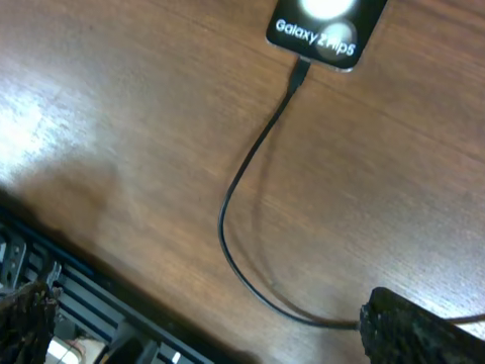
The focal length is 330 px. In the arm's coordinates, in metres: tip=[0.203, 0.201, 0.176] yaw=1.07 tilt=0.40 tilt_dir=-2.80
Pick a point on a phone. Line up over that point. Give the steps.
Phone: pixel (326, 24)
Where the gripper would land: (282, 188)
Gap right in the image ≈ 0.028 m
Gap up in the image ≈ 0.122 m
Image right, in the arm's axes = (cos(yaw), sin(yaw)) = (cos(1.07), sin(1.07)) = (0.480, 0.877)
Image up, in the arm's axes = (-sin(yaw), cos(yaw)) = (-0.877, 0.480)
Move = gap right × image right + gap up × image up = 0.028 × (0.480, 0.877) + 0.122 × (-0.877, 0.480) = (-0.094, 0.083) m
New position = tip + move = (0.203, 0.201) + (-0.094, 0.083) = (0.109, 0.284) m
Length of the move = √((-0.094)² + 0.083²) = 0.125 m
Lined up before the move (within 0.02 m)? 0.125 ≥ 0.02, so no
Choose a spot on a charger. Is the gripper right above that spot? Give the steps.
Charger: pixel (222, 218)
Where the gripper would land: (282, 188)
Gap right in the image ≈ -0.050 m
Gap up in the image ≈ -0.031 m
Image right, in the arm's axes = (cos(yaw), sin(yaw)) = (cos(1.07), sin(1.07)) = (0.480, 0.877)
Image up, in the arm's axes = (-sin(yaw), cos(yaw)) = (-0.877, 0.480)
Move = gap right × image right + gap up × image up = -0.050 × (0.480, 0.877) + (-0.031) × (-0.877, 0.480) = (0.003, -0.059) m
New position = tip + move = (0.203, 0.201) + (0.003, -0.059) = (0.206, 0.142) m
Length of the move = √(0.003² + (-0.059)²) = 0.059 m
Lined up (within 0.02 m)? 0.059 ≥ 0.02, so no
